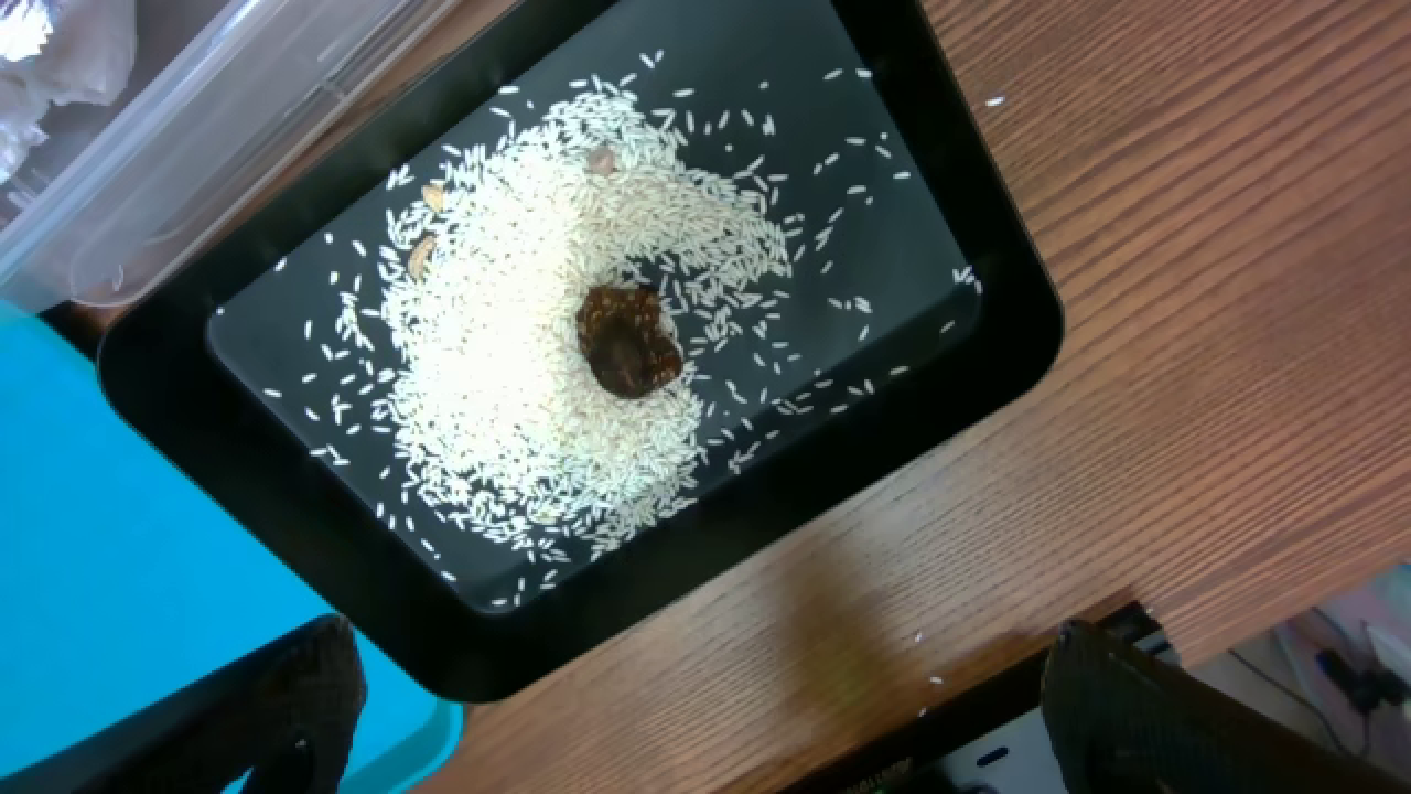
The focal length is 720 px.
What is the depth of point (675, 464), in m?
0.291
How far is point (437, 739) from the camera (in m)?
0.329
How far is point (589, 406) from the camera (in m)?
0.277
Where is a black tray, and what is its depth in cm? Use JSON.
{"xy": [472, 649], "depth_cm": 30.0}
